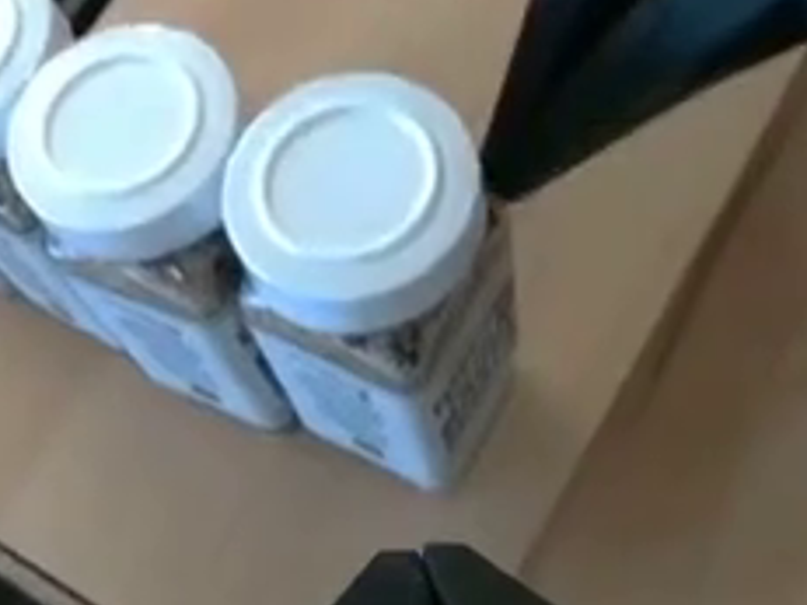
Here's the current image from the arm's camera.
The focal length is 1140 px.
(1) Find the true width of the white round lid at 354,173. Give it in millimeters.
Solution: 43
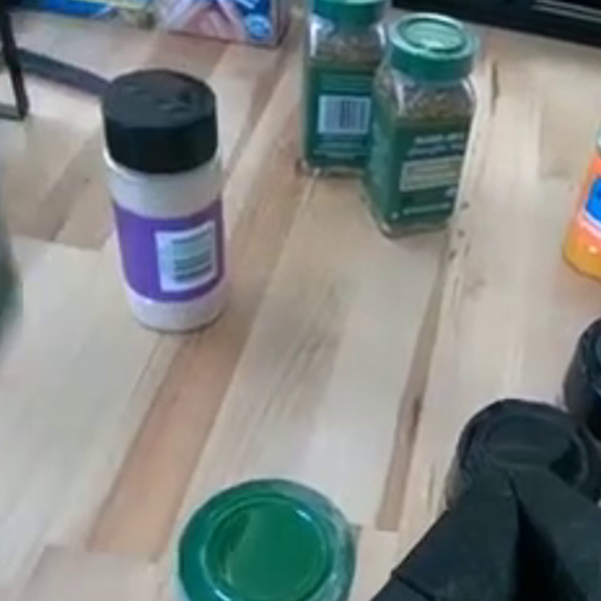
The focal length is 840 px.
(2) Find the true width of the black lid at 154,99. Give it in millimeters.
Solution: 42
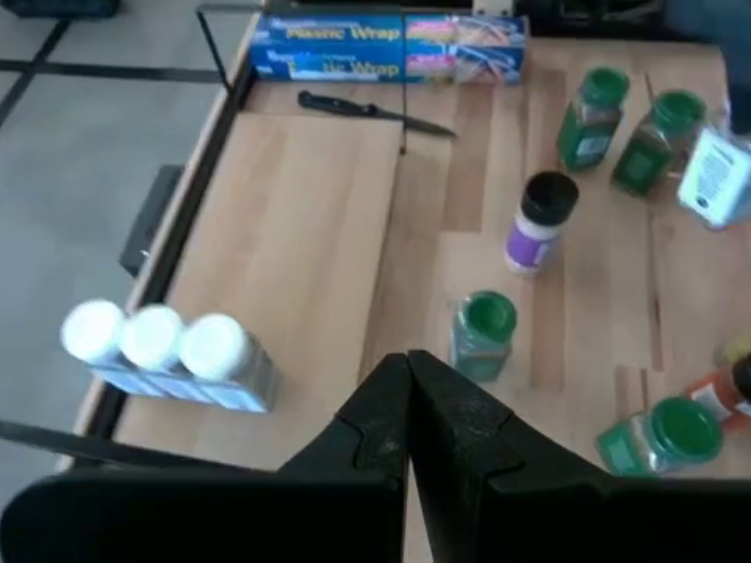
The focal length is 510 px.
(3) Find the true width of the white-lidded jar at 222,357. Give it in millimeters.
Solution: 53
